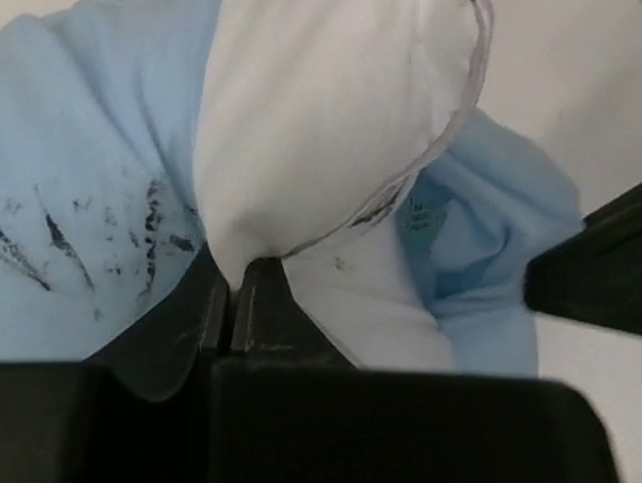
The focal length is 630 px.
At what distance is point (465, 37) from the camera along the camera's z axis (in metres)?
0.141

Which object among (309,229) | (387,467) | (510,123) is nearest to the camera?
(387,467)

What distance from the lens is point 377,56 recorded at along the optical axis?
14.2cm

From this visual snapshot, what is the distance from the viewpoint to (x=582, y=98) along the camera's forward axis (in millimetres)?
446

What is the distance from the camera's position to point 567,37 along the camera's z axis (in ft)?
1.482

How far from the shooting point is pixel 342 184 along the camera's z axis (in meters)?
0.143

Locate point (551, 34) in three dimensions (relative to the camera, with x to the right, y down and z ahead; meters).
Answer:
(0.163, -0.147, 0.450)

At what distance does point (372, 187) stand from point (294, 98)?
27 mm

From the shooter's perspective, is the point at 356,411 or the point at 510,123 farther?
the point at 510,123

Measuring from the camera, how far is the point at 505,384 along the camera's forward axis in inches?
1.41

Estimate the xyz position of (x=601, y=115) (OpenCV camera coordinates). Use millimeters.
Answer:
(193, -88, 447)

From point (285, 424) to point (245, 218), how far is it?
0.106 metres

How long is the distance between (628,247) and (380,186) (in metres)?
0.054

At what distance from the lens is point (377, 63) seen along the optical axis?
0.142 metres

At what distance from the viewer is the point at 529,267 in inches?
5.89

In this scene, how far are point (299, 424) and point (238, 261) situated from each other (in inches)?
3.80

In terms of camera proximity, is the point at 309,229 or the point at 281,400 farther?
the point at 309,229

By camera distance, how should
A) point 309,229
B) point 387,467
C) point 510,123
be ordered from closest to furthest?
point 387,467, point 309,229, point 510,123

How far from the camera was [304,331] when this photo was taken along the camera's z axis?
0.310 feet

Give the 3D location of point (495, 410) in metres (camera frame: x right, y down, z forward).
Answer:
(0.009, 0.009, 0.035)

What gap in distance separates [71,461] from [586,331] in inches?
16.97

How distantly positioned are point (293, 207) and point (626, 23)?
0.419 metres

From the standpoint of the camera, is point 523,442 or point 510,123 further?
point 510,123
